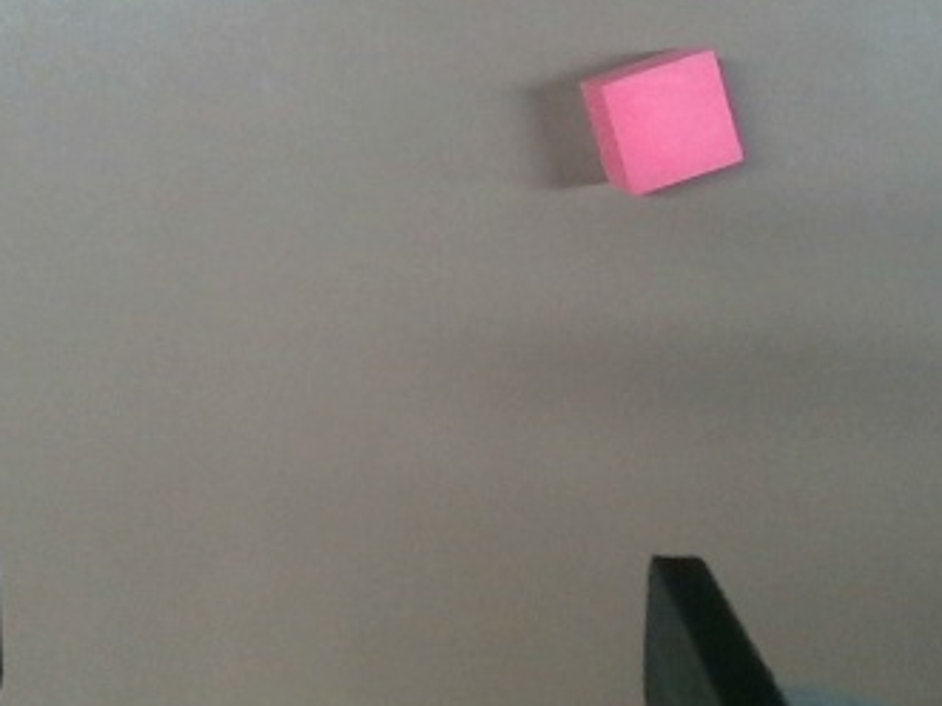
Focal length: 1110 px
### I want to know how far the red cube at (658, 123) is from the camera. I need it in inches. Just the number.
21.8

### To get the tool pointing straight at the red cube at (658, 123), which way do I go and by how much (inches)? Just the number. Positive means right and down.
(+5.6, -2.6)

